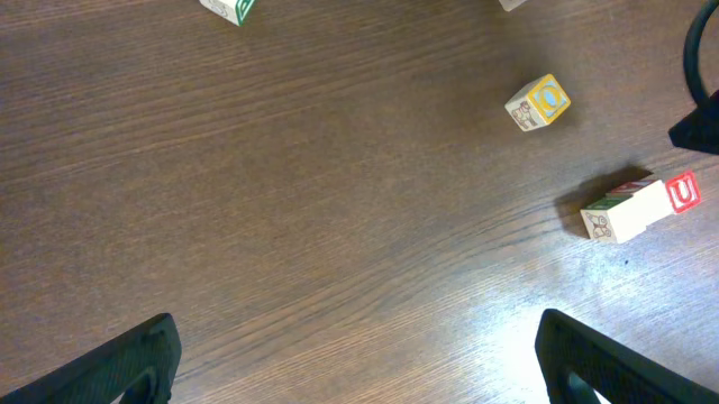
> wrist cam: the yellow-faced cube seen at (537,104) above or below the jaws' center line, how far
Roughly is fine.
For the arm to point straight at the yellow-faced cube seen at (537,104), its up/down shift in the gripper's own frame is 16 mm up.
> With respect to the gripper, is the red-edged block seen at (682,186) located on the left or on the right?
The side of the gripper that the red-edged block seen at (682,186) is on is the right.
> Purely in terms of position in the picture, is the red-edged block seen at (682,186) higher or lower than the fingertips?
In the picture, the red-edged block seen at (682,186) appears higher than the fingertips.
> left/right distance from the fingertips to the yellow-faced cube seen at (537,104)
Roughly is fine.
Centering the tool tip on the yellow-faced cube seen at (537,104) calls for a sideways translation of 139 mm to the right.
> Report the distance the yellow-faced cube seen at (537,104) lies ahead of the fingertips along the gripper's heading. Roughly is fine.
The remaining forward travel before the fingers are even with the yellow-faced cube seen at (537,104) is 219 mm.
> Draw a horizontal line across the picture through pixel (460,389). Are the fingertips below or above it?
In the picture, the fingertips are above pixel (460,389).
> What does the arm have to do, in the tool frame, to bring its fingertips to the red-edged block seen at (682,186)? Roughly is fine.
The hand-frame displacement from the fingertips to the red-edged block seen at (682,186) is 276 mm to the right, 52 mm down and 214 mm forward.
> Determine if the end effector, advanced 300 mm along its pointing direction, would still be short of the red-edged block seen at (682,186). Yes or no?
No
